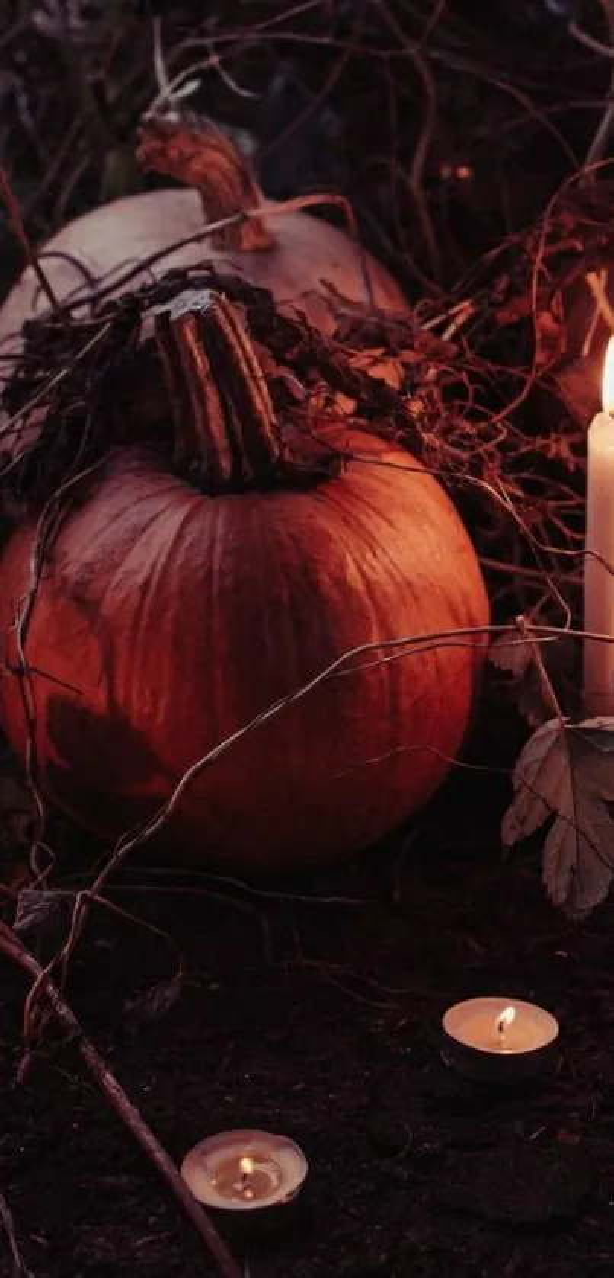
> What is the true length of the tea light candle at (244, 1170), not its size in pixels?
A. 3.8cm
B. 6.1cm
A. 3.8cm
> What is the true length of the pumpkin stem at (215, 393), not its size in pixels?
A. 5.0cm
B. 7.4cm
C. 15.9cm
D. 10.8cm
B. 7.4cm
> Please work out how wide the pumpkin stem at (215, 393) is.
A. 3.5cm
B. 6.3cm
A. 3.5cm
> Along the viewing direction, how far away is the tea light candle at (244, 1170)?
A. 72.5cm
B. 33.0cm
A. 72.5cm
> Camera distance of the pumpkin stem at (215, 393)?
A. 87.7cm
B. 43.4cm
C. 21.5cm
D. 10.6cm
A. 87.7cm
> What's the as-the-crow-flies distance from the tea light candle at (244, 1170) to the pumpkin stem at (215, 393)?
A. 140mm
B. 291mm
B. 291mm
